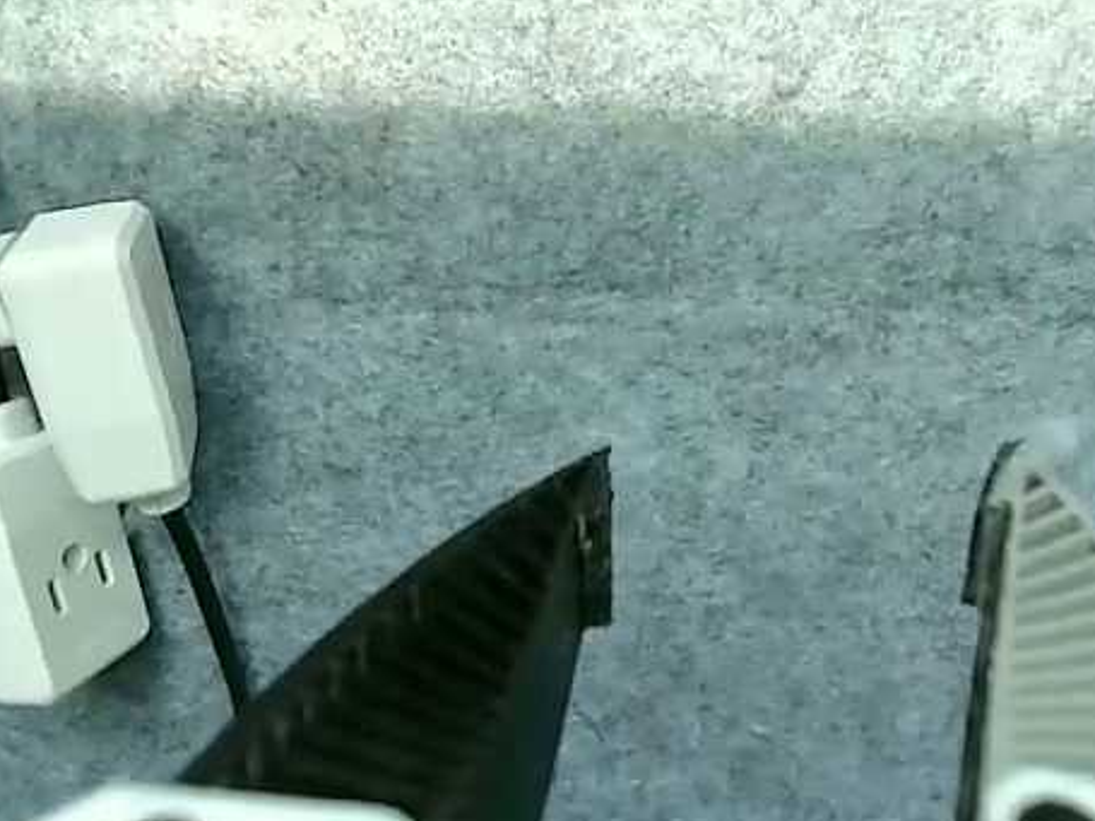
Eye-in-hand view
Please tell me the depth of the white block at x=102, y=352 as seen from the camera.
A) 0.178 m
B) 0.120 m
A
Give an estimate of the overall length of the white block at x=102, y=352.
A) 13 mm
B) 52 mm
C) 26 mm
B
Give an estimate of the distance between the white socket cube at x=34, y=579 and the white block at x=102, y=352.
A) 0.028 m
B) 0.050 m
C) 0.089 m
B
